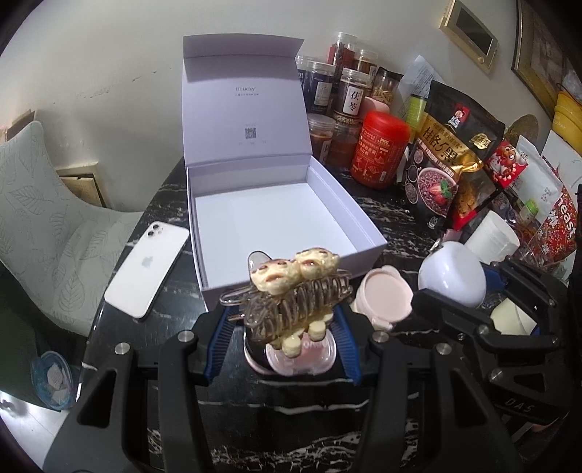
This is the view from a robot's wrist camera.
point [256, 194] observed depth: 376 millimeters.
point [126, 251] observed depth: 263 millimeters.
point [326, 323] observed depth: 94 millimeters.
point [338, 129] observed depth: 409 millimeters.
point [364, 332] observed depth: 80 millimeters.
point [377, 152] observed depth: 390 millimeters.
